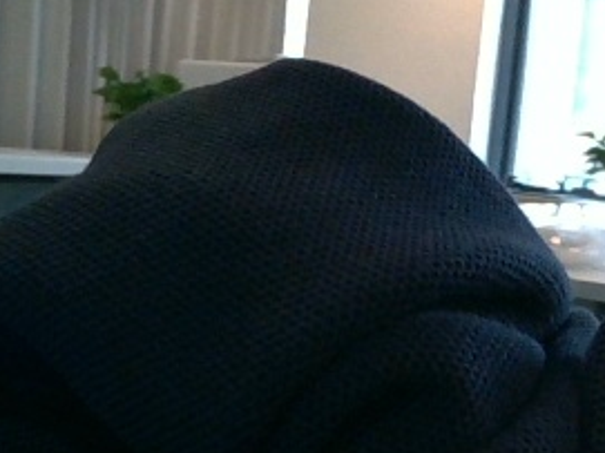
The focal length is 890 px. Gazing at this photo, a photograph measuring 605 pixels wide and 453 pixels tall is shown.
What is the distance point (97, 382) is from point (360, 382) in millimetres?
27

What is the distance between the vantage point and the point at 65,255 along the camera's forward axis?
9.2cm

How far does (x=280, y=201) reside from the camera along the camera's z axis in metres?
0.09

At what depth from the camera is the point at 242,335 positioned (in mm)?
87

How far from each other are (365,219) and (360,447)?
24mm

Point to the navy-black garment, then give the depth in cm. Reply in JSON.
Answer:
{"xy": [239, 380], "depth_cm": 8.6}

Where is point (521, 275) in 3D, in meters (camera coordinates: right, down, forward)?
(0.023, 0.005, 0.092)

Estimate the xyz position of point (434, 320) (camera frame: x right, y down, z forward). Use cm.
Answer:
(1.3, 0.9, 8.4)

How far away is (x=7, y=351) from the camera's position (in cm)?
9.4

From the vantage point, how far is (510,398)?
81mm

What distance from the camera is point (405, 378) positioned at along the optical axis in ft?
0.27

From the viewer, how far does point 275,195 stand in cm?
9.3

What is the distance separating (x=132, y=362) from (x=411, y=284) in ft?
0.09

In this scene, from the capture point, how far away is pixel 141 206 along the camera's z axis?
9.3 cm
